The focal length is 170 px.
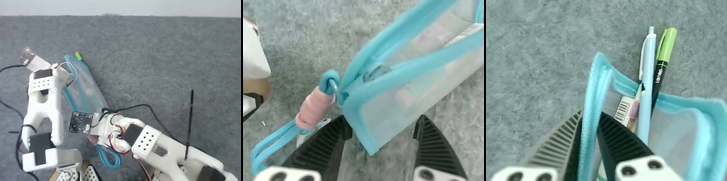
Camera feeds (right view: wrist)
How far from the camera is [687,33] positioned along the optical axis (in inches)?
6.94

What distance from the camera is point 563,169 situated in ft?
0.253

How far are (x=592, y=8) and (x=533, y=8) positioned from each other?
0.163ft

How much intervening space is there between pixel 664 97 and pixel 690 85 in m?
0.041

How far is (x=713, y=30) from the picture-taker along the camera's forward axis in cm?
18.2

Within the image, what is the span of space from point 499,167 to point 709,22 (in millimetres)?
253

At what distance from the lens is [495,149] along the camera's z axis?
153mm

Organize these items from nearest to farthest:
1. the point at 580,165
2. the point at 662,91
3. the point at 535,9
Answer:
the point at 580,165, the point at 535,9, the point at 662,91

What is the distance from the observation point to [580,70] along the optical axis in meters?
0.158

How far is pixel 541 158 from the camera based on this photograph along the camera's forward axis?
0.084 meters

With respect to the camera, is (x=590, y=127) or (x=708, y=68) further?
(x=708, y=68)

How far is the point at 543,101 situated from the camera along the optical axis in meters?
0.155

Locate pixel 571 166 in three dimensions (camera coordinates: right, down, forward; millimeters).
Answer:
(-17, 38, 88)

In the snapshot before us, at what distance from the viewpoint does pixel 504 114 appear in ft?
0.492

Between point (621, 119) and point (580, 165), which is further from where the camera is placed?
point (621, 119)

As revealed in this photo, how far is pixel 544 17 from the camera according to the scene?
0.144 meters

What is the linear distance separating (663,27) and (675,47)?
2.5 cm

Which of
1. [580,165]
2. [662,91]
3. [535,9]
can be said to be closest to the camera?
[580,165]

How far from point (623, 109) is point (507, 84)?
0.338 feet

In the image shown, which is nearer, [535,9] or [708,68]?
[535,9]

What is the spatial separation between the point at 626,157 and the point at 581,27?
4.60 inches

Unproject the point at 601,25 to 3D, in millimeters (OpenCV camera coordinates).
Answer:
(-3, -61, 156)

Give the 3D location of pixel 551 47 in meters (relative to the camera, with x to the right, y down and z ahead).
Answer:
(-0.047, -0.039, 0.149)
